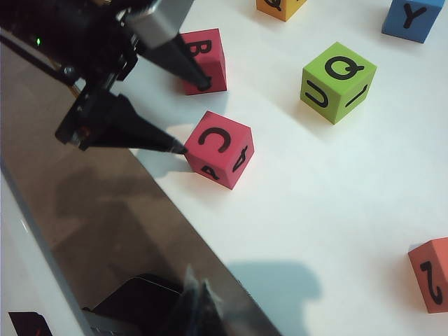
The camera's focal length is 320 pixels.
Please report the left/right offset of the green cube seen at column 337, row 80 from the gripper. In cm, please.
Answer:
11.1 to the right
